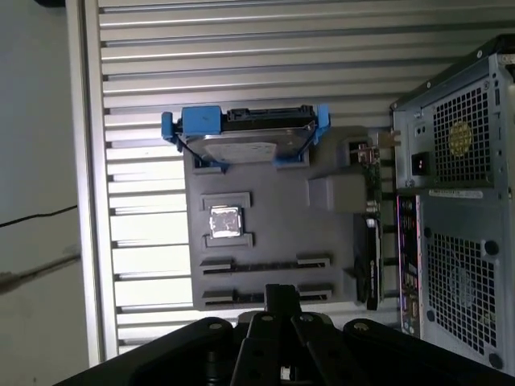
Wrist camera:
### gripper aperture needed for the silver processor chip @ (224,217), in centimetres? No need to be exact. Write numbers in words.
four centimetres

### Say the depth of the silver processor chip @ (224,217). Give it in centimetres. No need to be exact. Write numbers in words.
thirty-six centimetres

